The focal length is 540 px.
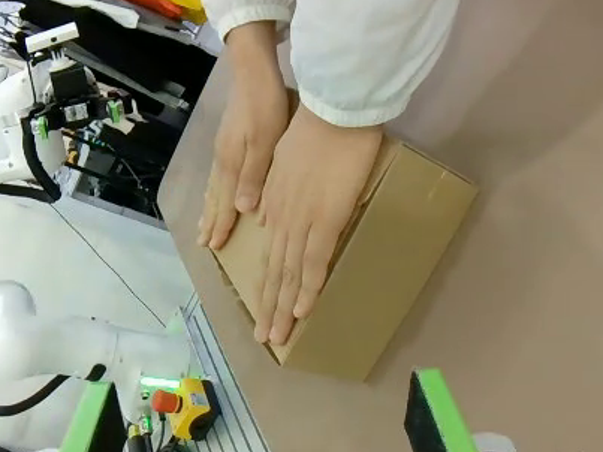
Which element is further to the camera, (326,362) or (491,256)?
(326,362)

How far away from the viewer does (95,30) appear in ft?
5.705

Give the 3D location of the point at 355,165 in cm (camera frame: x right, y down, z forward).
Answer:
(3.6, -4.0, 35.5)

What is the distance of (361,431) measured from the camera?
41.1cm

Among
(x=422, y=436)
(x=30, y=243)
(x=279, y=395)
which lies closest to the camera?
(x=422, y=436)

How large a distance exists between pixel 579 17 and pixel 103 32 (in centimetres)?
175.6

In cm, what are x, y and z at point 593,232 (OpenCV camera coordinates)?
(18.0, 0.4, 30.3)

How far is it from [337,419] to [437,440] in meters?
0.345

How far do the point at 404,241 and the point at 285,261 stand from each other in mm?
86

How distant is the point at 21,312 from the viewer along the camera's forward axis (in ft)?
2.672

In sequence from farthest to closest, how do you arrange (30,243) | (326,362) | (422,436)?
(30,243) > (326,362) > (422,436)

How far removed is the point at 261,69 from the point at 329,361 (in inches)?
9.37

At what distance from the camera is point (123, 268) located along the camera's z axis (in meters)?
1.912

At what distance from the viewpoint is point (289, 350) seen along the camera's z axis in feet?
1.257

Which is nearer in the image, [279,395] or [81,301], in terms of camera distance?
[279,395]

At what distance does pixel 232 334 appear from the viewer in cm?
62.4

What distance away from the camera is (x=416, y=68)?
31.9 cm

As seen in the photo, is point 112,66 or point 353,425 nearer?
point 353,425

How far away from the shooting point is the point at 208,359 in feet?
3.053

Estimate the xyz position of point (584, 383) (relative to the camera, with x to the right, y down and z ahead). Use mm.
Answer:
(165, 90, 277)

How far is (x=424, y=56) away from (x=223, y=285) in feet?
1.451

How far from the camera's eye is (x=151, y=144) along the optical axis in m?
2.536

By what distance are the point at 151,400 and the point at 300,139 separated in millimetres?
633
